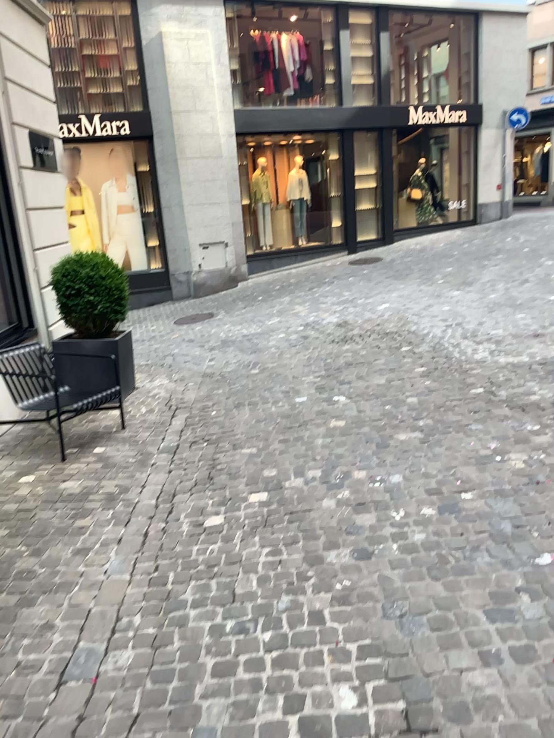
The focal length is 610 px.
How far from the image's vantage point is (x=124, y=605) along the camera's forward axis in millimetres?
2615

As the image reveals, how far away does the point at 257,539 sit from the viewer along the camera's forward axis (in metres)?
3.01

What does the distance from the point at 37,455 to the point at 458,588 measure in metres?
3.21

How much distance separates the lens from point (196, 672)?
215 centimetres

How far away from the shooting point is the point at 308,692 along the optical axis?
1.99 meters

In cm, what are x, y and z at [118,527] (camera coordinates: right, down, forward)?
(-85, 90, 332)

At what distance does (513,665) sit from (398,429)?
7.54 feet

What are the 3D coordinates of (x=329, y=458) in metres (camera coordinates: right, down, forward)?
(0.34, 0.62, 3.88)

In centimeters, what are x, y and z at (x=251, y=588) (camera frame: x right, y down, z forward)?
(-10, 96, 261)

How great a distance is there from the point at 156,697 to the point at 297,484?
1.65 metres

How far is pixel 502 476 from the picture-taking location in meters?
3.31

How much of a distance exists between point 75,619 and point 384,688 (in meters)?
1.32

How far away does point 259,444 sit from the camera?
4.30m

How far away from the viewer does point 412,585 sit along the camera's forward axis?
247 cm

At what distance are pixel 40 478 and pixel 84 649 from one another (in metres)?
1.89

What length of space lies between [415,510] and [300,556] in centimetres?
66

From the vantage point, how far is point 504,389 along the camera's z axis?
469cm

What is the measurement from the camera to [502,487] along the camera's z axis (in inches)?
125
